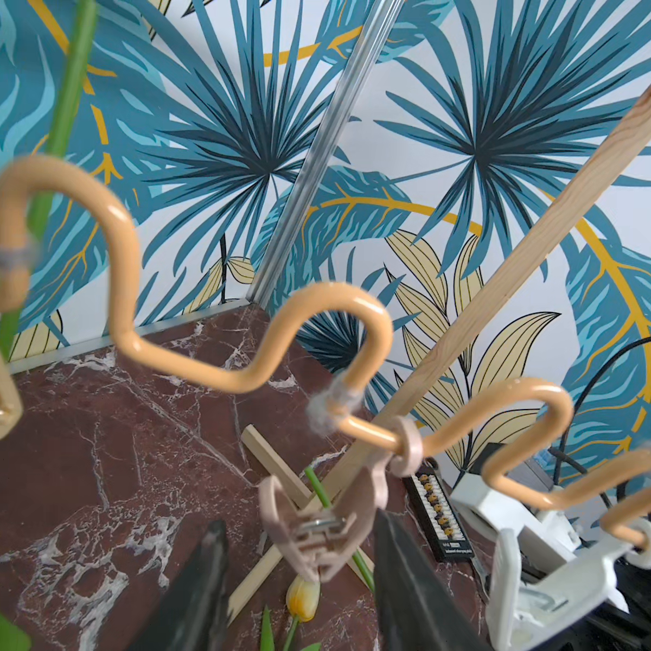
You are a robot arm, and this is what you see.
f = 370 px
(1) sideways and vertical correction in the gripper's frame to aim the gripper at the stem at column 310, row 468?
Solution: right 1.0cm and down 31.7cm
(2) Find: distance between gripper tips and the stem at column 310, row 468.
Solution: about 44.5cm
